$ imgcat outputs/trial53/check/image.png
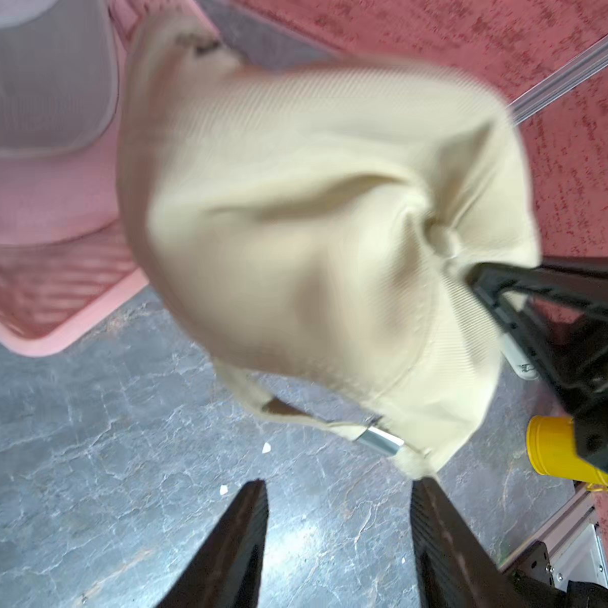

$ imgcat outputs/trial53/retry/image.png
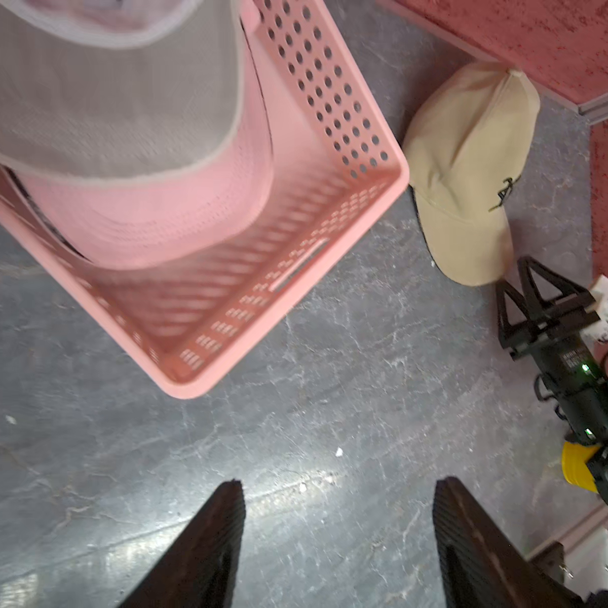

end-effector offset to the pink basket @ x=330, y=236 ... Left: 1 cm, up: 0 cm, forward: 21 cm.
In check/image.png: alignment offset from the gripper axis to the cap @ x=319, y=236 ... Left: 1 cm, up: 6 cm.
